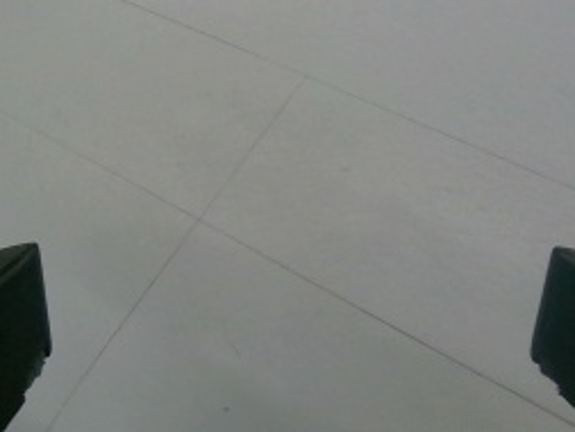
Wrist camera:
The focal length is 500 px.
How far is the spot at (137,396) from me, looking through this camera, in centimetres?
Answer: Roughly 17.5 centimetres from the viewpoint.
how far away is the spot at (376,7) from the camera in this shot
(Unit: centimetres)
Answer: Somewhere near 27.1 centimetres.
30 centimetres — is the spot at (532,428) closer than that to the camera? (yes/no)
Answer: yes
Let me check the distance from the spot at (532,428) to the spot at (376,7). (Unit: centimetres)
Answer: It comes to 21.1 centimetres.
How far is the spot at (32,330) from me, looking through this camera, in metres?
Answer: Depth: 0.080 metres.
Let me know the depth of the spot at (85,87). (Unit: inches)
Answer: About 9.5 inches from the camera.
